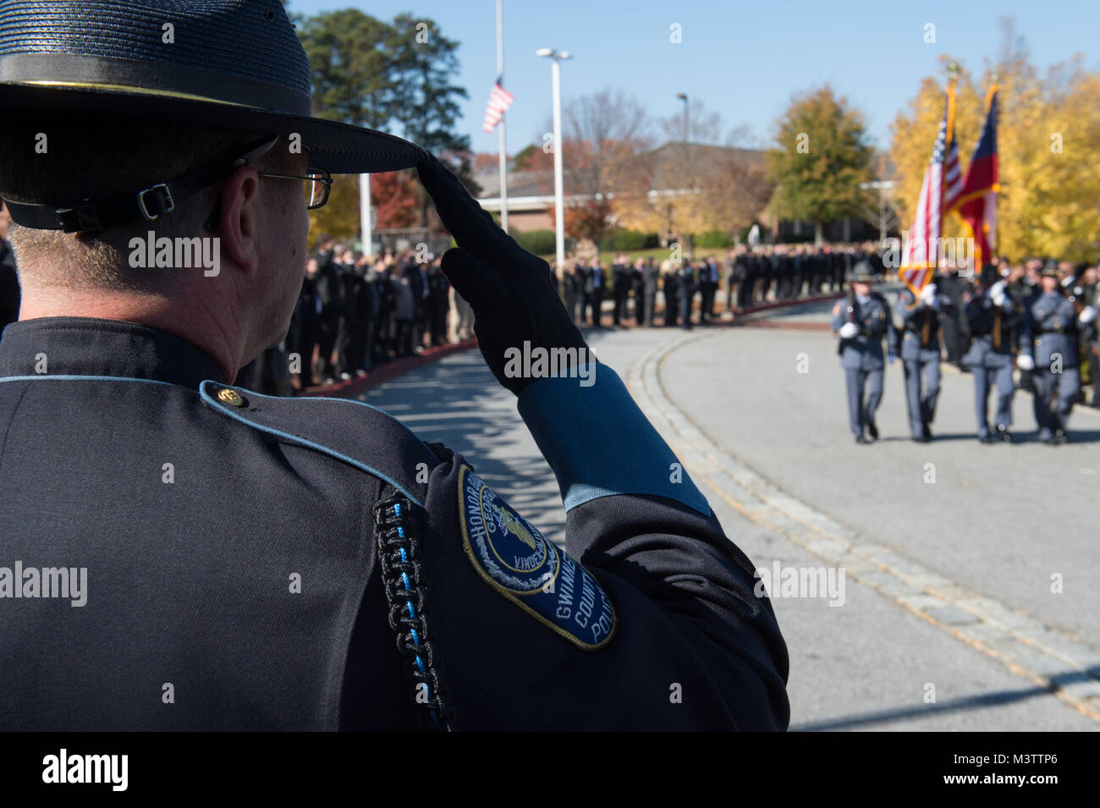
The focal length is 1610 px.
I'd like to know which is nearer the camera: the eyeglasses @ (310, 186) or the braided shoulder cord @ (409, 606). Answer in a sentence.
In the depth comparison of the eyeglasses @ (310, 186) and the braided shoulder cord @ (409, 606), the closer one is the braided shoulder cord.
What's the span of the blue sleeve cuff @ (602, 442) along its longest direction? Roughly is fine. Answer in a sentence.
The span of the blue sleeve cuff @ (602, 442) along its longest direction is 6 inches.
